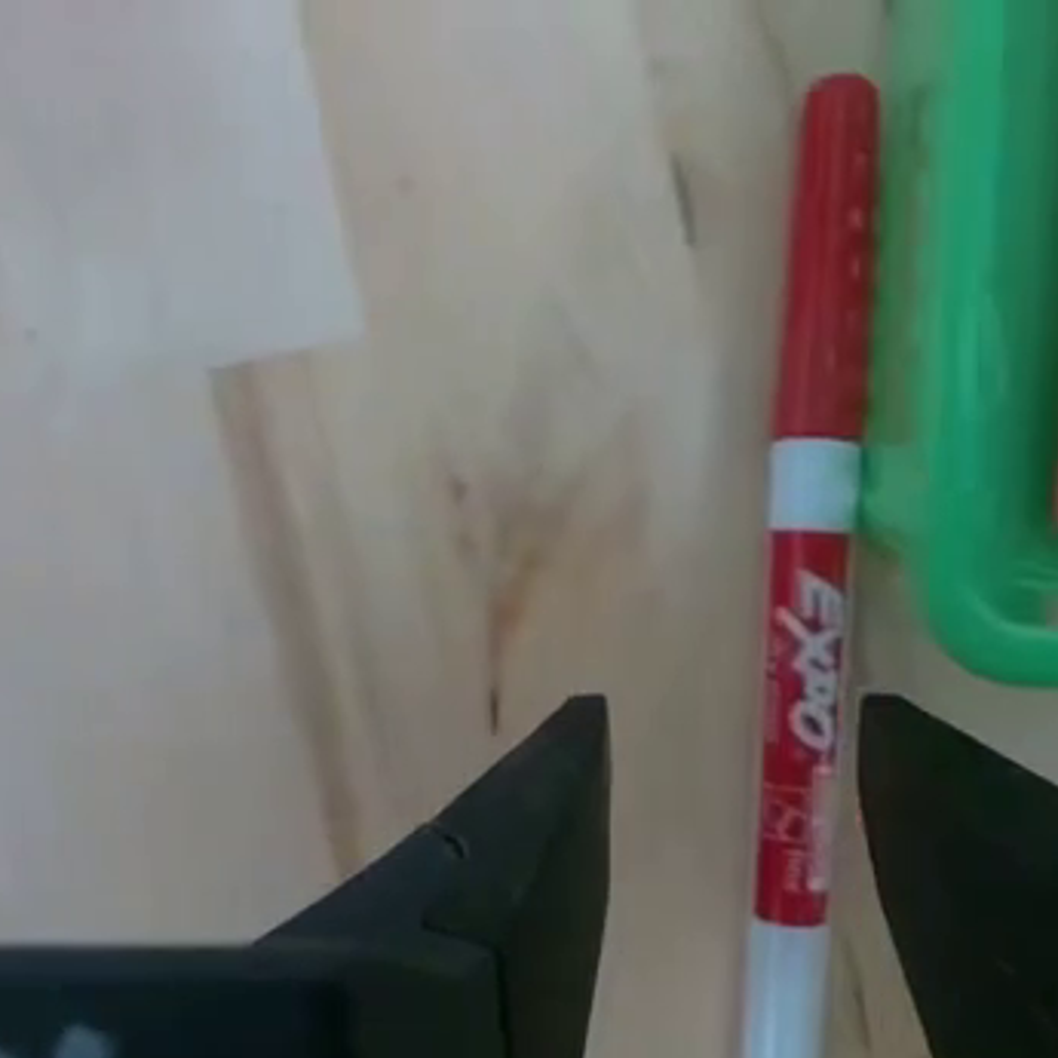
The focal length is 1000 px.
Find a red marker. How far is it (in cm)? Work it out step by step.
Position in the image: (811, 648)
Endpoints: (769, 586), (852, 592)
Apparent size = sqrt((852 - 769)**2 + (592 - 586)**2) = 83 px
Actual size ~ 1.0 cm
Depth = focal length * actual size / apparent size = 1000 * 1.0 / 83 = 12.0 cm
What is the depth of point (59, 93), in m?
0.127
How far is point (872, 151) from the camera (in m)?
0.128
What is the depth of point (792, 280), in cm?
12.8
